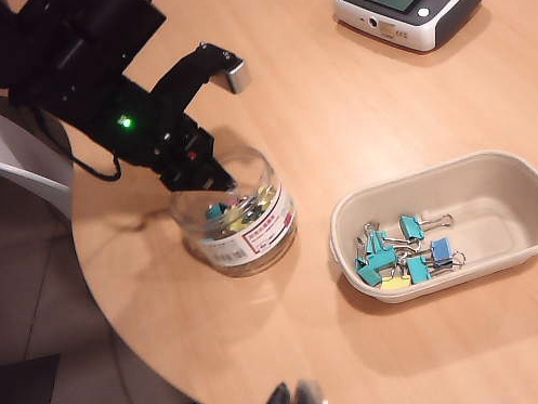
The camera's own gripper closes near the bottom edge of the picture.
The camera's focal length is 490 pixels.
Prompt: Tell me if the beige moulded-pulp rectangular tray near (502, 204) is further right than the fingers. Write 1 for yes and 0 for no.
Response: 1

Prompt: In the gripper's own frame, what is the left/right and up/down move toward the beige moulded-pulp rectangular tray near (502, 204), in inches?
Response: 6 in right; 6 in down

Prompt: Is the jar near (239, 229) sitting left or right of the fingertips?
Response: Left

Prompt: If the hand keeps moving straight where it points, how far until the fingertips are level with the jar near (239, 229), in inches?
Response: 11 in

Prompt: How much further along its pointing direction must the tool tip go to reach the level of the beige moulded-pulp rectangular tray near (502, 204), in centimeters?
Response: 34 cm

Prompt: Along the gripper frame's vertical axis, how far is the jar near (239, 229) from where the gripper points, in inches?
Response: 6 in down

